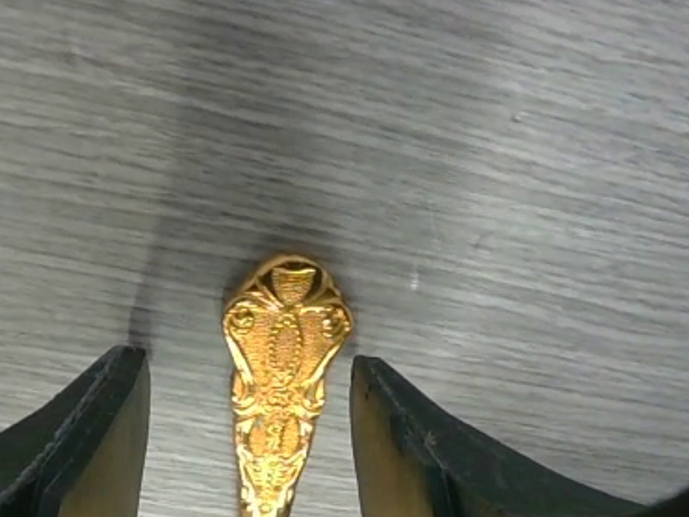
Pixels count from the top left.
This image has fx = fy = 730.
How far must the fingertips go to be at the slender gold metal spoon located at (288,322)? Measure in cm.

1.3 cm

